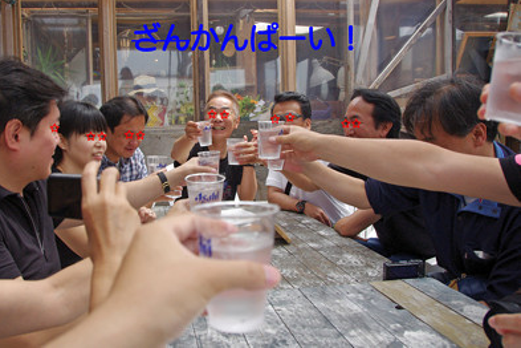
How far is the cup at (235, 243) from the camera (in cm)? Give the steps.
Endpoints: (235, 201), (235, 333)
Actual size: about 12.6 cm
Size in pixels = 333 - 201 = 132 px
Focal length: about 450 px
Distance = focal length * actual size / size in pixels = 450 * 12.6 / 132 = 43.0 cm
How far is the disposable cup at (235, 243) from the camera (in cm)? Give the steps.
Endpoints: (235, 201), (235, 333)
Actual size: about 12.6 cm
Size in pixels = 333 - 201 = 132 px
Distance = focal length * actual size / size in pixels = 450 * 12.6 / 132 = 43.0 cm
